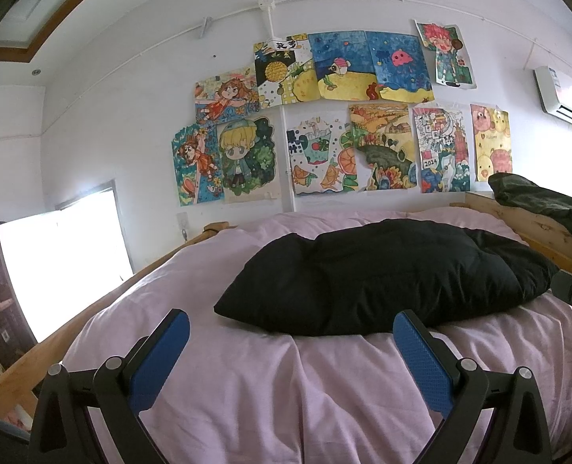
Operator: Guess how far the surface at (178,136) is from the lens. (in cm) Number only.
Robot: 101.2
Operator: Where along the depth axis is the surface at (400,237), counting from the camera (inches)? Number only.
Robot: 13.2
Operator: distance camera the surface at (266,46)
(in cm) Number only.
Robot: 84.4
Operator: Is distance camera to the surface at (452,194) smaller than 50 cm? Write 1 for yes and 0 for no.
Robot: 0
